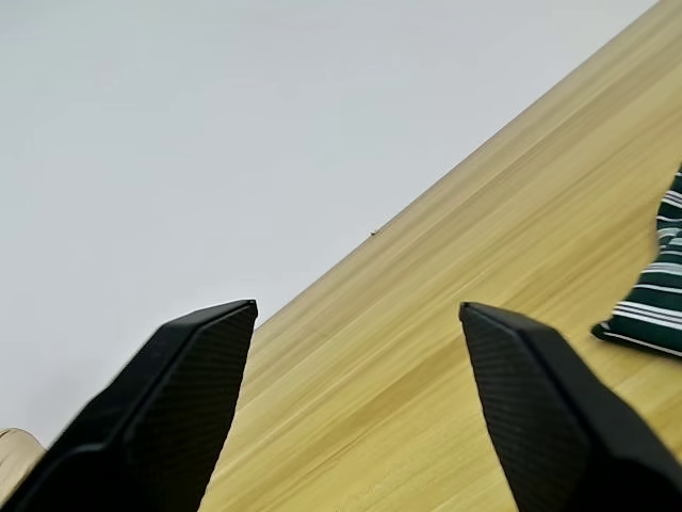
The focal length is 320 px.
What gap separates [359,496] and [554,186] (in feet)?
1.484

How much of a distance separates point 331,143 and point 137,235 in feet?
1.623

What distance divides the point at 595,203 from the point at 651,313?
0.195 m

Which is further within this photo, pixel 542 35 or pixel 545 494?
pixel 542 35

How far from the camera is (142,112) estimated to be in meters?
0.685

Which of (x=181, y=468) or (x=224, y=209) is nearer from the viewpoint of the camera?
(x=181, y=468)

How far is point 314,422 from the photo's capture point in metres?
0.378

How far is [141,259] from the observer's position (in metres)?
0.764

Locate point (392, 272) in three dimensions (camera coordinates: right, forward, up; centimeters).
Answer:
(8.6, 57.3, 0.9)

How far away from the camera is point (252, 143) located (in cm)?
71.7

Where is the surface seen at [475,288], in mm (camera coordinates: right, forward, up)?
(156, 383, -13)

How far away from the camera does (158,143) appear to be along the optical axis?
0.703 meters

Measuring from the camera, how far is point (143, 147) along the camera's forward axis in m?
0.702

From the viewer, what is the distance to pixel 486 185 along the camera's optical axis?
610 millimetres

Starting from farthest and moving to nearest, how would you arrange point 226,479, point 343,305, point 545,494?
1. point 343,305
2. point 226,479
3. point 545,494

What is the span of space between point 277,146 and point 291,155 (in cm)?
3.5

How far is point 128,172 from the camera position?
0.713 metres

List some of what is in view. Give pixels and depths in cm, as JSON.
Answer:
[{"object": "shirt", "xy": [655, 304], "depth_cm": 22.0}]
